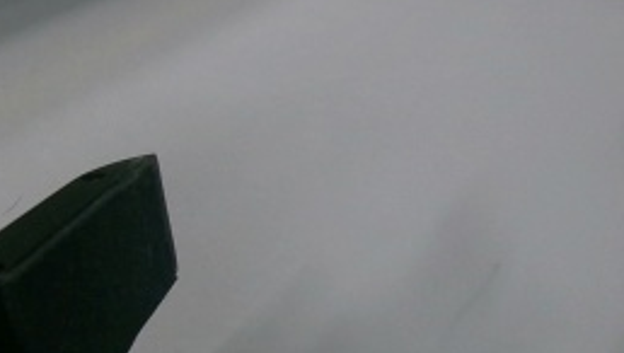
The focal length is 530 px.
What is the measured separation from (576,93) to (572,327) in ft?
0.322

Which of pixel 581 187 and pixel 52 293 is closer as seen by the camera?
pixel 52 293

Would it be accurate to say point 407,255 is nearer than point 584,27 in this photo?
Yes

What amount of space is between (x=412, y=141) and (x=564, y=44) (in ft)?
0.300

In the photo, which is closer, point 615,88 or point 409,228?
point 409,228

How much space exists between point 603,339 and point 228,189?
11.5 centimetres

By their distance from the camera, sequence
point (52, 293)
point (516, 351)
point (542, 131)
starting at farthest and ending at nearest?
point (542, 131) → point (516, 351) → point (52, 293)

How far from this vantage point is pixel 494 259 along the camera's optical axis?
0.485 ft

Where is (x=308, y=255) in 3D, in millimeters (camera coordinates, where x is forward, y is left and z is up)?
(147, 0, -22)

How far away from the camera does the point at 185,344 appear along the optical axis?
131 mm

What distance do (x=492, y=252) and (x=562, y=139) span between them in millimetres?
58

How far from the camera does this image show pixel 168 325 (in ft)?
0.440

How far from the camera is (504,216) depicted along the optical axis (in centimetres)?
15.7

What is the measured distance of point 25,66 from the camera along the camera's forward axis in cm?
18.3

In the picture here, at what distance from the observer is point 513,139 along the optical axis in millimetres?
177

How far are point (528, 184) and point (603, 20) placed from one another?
10.9 centimetres

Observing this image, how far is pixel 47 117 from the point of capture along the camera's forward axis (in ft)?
0.561

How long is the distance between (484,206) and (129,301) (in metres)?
0.113

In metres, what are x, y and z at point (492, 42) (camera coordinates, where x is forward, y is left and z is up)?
(0.206, -0.073, 0.054)

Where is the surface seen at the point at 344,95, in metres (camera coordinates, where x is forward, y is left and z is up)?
(0.184, -0.012, 0.028)

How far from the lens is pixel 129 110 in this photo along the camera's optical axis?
17.5 cm

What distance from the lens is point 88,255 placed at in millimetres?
76

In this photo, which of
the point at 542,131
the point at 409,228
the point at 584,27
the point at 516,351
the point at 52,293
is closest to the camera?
the point at 52,293
